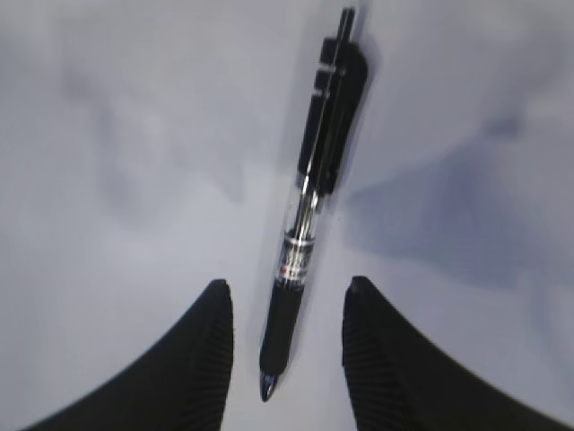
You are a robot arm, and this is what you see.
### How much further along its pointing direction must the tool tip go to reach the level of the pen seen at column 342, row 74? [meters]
I'd say 0.043 m.

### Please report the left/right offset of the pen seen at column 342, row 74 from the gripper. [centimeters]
It's 1.9 cm right.

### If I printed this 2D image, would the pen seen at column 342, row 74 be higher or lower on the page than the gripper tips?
In the 2D image, the pen seen at column 342, row 74 appears higher than the gripper tips.

